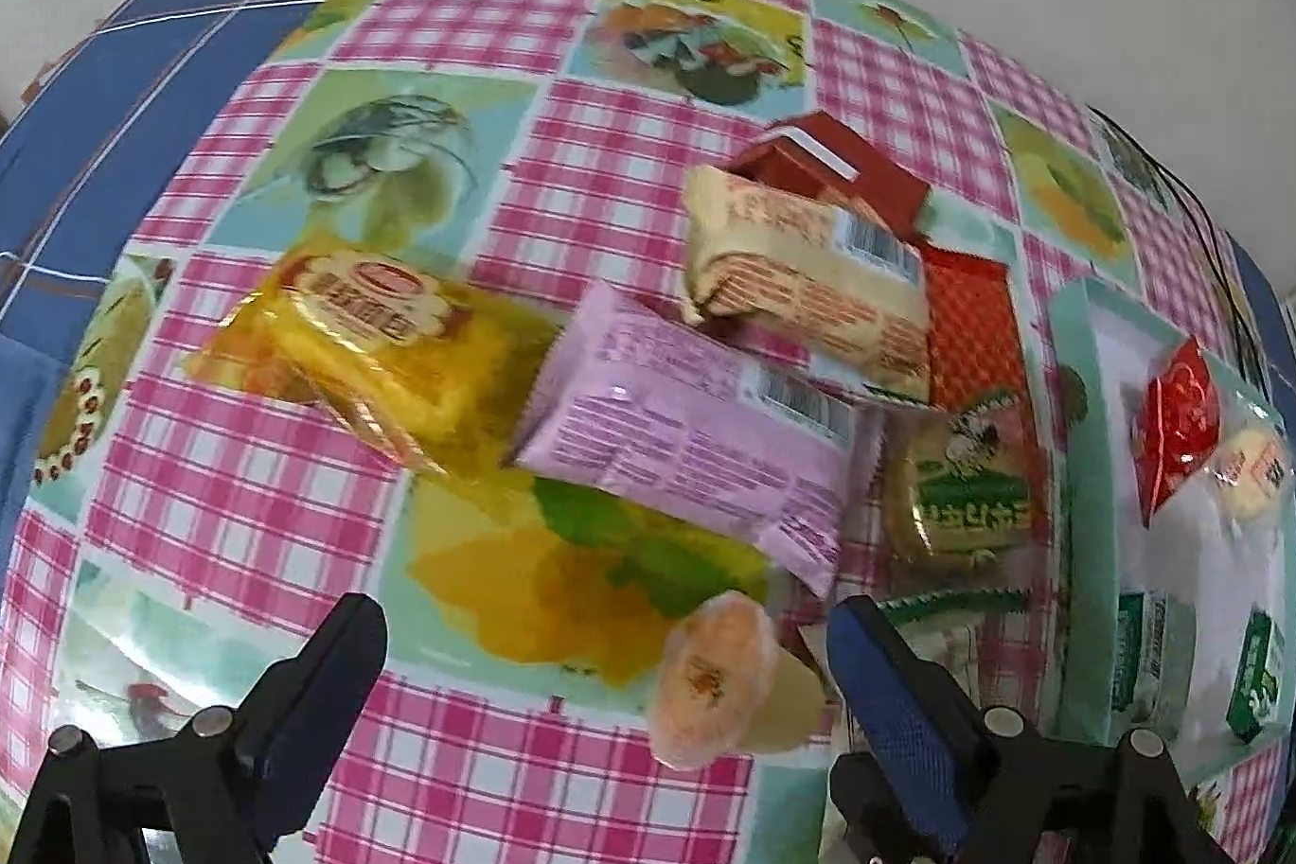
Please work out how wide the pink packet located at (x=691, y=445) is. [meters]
It measures about 0.048 m.

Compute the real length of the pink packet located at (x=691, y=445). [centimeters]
close to 9.1 cm

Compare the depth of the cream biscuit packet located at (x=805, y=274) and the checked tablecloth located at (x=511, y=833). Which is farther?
Farther: the cream biscuit packet

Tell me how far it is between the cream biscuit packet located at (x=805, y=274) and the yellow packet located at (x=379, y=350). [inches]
Straight line: 4.8 in.

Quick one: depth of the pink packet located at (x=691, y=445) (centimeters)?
Around 14.0 cm.

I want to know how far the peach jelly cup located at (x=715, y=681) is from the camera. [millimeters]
The camera is 132 mm from the peach jelly cup located at (x=715, y=681).

